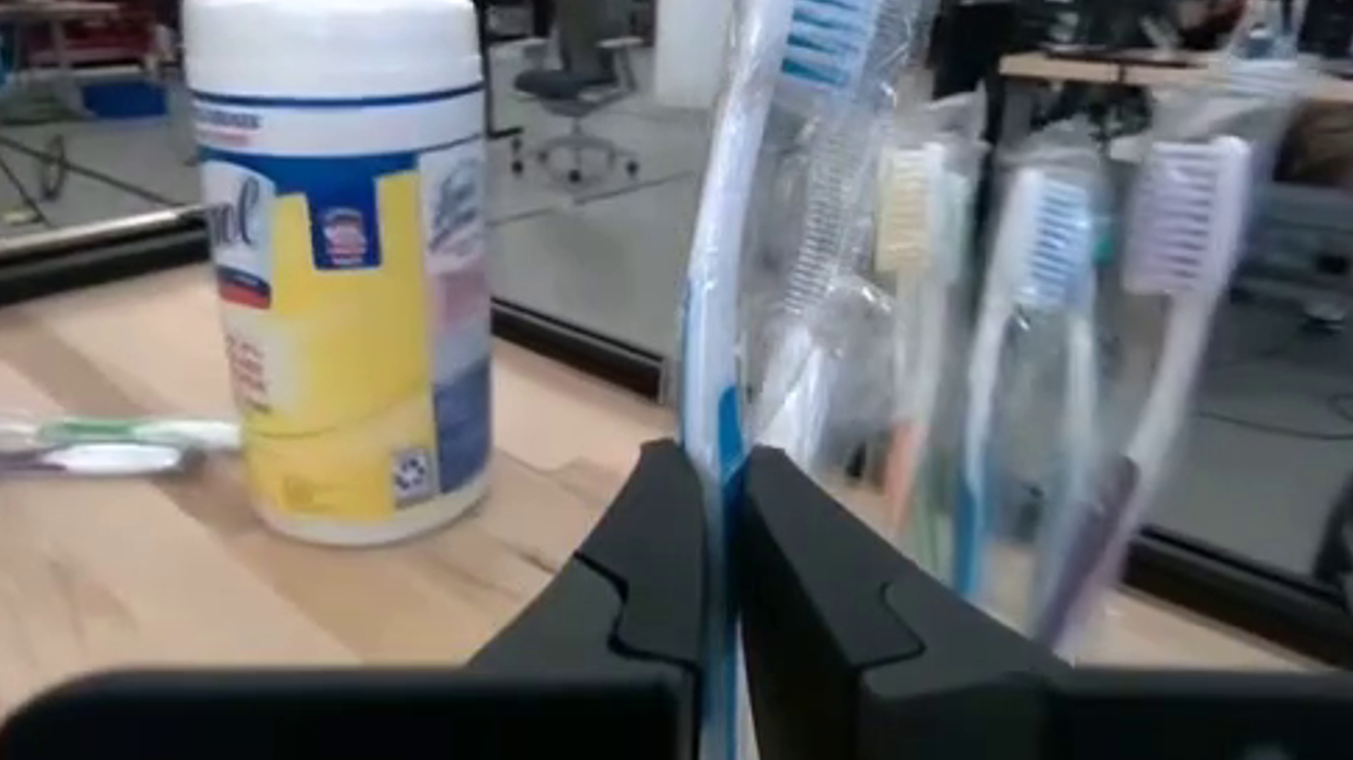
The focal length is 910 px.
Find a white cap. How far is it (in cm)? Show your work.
Location: (304, 43)
Endpoints: (185, 40), (477, 40)
Span in the image = 477 - 185 = 292 px
Physical span ≈ 10.1 cm
Depth = focal length * physical span / span in the image = 910 * 10.1 / 292 = 31.5 cm
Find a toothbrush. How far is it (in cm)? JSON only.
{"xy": [1195, 190], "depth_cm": 16.4}
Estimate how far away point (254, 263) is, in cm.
32.6
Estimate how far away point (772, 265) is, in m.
0.12
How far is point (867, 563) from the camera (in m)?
0.07
